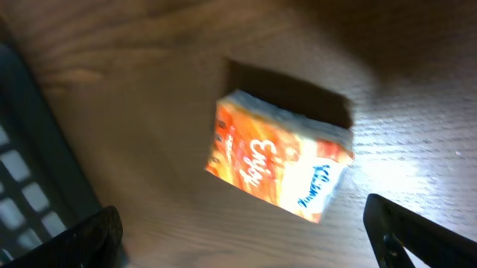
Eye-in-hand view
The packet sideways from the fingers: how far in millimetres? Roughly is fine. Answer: 21 to the right
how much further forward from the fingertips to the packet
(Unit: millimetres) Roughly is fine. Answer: 26
